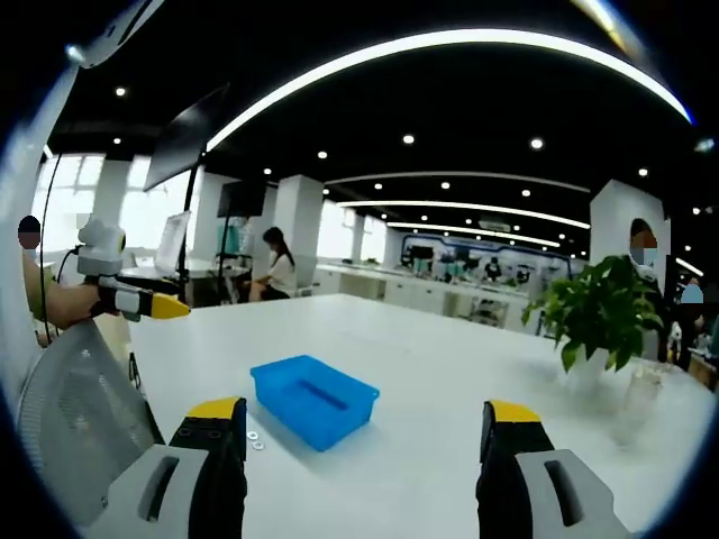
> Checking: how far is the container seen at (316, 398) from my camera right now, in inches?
About 14.2 in
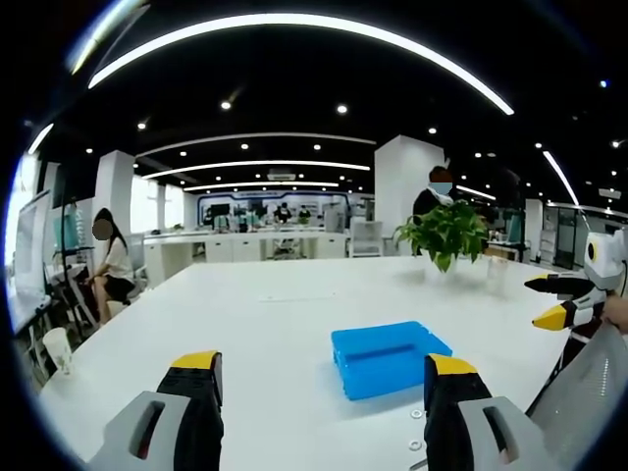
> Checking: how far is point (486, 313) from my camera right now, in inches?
About 17.6 in
